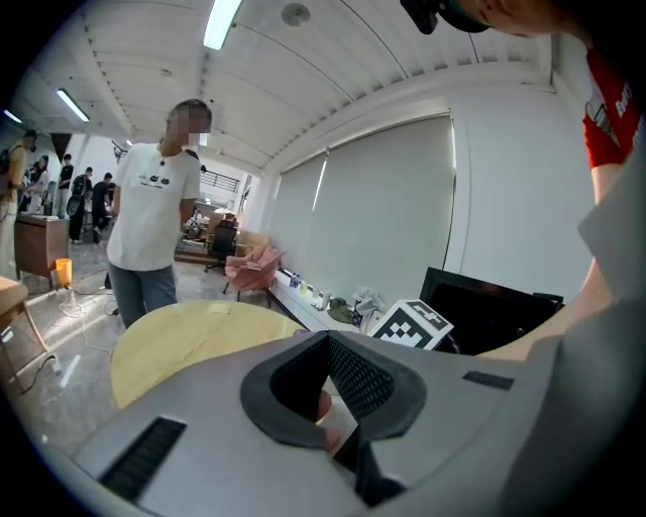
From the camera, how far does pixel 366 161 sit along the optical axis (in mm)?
1522

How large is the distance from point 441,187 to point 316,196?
1.587 meters

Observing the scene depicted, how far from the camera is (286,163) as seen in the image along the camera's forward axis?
2891 mm

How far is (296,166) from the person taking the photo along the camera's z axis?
278.4 centimetres

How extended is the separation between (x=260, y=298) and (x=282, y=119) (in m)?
2.868

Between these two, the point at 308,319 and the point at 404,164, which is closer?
the point at 404,164

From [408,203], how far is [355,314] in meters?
1.070

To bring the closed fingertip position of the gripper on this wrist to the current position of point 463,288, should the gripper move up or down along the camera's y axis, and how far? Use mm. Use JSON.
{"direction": "down", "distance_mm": 29}

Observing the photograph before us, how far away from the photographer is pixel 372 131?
147.2cm

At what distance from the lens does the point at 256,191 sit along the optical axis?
3834 mm

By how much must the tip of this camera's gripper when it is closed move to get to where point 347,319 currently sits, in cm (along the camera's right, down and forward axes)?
(20.7, 54.8, 125.3)

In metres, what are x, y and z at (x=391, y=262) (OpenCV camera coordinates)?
(0.545, 0.052, 1.196)

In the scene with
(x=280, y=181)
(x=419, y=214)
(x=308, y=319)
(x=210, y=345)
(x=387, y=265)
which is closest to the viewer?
(x=210, y=345)

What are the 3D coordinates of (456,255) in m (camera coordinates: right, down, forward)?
(0.776, 0.002, 0.735)

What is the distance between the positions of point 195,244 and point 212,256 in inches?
32.57

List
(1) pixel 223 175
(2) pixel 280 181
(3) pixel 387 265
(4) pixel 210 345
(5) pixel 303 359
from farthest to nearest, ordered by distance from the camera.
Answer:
(1) pixel 223 175, (2) pixel 280 181, (3) pixel 387 265, (4) pixel 210 345, (5) pixel 303 359

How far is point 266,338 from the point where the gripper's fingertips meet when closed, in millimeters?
441

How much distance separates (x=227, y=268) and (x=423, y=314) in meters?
2.268

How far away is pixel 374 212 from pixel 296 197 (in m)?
1.664

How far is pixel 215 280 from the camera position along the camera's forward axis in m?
2.360

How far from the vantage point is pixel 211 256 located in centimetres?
288.4

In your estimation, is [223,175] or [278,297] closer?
[278,297]

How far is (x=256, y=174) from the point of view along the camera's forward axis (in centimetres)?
371.7

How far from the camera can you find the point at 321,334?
0.331 ft

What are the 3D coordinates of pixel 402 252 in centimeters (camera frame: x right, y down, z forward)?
(61.4, -2.2, 113.5)

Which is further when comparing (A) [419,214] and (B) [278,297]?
(B) [278,297]

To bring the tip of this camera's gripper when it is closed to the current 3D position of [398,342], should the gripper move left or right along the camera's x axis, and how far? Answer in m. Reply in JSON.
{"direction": "right", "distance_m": 0.075}
